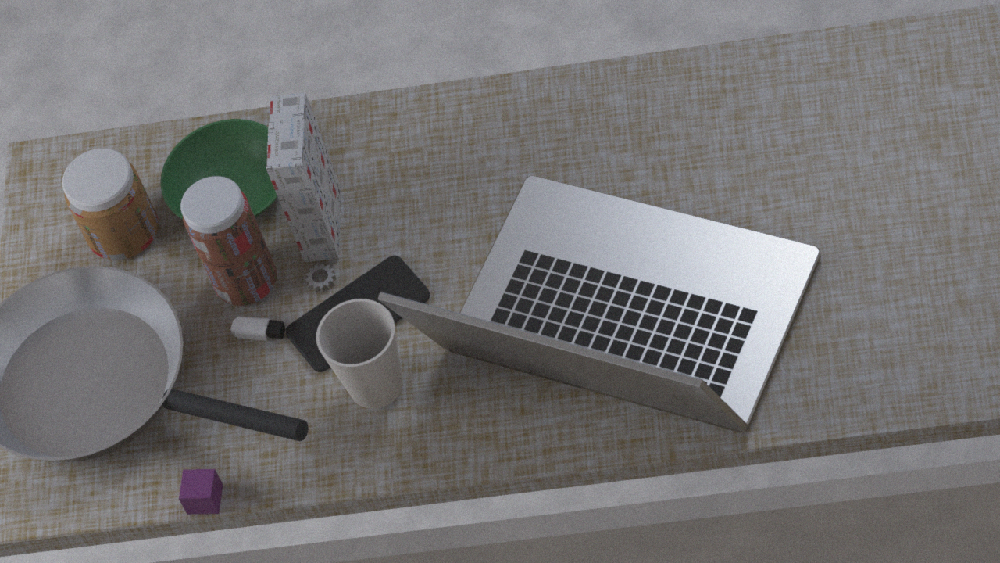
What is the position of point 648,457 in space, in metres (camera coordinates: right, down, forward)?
(0.150, 0.176, 2.804)

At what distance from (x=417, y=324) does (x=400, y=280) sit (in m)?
0.171

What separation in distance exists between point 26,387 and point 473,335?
0.536 m

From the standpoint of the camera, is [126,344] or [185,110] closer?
[126,344]

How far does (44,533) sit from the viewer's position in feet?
9.440

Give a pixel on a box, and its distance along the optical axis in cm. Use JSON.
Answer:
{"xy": [304, 177], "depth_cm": 288.0}

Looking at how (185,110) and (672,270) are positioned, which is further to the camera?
(185,110)

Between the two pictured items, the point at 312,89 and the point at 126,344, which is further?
the point at 312,89

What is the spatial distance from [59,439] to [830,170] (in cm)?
86.1

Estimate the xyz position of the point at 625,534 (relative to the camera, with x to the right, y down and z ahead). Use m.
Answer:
(0.099, 0.199, 2.196)

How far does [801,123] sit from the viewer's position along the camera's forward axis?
9.840 ft

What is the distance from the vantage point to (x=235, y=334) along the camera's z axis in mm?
2959

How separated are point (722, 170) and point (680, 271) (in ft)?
0.466

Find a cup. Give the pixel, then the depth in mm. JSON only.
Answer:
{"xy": [362, 351], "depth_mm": 2902}

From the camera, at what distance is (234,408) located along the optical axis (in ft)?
9.347

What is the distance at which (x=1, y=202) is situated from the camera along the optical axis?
4051mm

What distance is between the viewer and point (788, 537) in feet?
7.254

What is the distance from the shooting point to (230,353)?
296.1 centimetres

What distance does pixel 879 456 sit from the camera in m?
3.574
